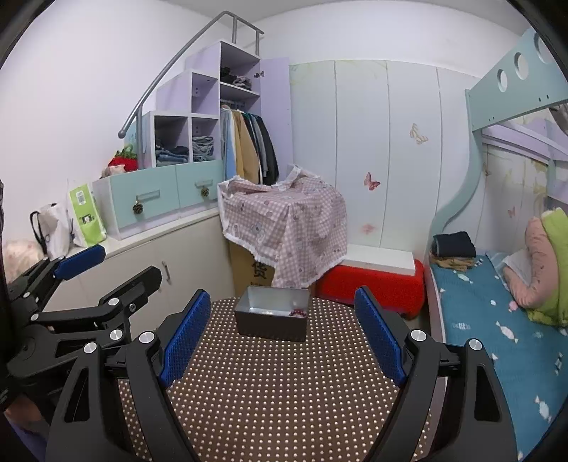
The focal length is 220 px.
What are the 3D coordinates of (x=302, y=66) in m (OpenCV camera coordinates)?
(0.181, -1.355, 1.367)

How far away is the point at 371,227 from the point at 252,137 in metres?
1.091

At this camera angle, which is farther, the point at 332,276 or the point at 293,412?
the point at 332,276

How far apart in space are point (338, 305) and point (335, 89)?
1.541 m

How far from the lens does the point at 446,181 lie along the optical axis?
1.182 m

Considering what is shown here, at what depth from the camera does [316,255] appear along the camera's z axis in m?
1.280

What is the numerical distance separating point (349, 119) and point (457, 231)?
1146mm

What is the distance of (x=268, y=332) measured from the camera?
0.406 m

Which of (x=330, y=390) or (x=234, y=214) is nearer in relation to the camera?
(x=330, y=390)

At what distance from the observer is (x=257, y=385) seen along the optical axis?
0.305m

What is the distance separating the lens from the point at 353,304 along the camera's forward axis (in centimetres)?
146.5

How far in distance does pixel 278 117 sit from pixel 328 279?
1.274 metres

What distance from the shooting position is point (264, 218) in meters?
1.077

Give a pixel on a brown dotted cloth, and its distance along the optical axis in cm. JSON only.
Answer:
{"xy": [277, 391], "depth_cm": 29.3}

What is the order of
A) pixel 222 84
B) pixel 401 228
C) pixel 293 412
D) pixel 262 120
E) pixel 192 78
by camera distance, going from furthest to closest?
pixel 262 120 > pixel 401 228 > pixel 222 84 > pixel 192 78 > pixel 293 412

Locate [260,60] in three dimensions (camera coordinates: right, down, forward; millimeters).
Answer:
(-164, -1482, 1404)

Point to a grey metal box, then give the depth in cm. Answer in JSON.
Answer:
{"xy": [272, 320], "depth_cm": 39.2}

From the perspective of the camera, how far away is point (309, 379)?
0.313 meters

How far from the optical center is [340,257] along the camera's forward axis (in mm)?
1443
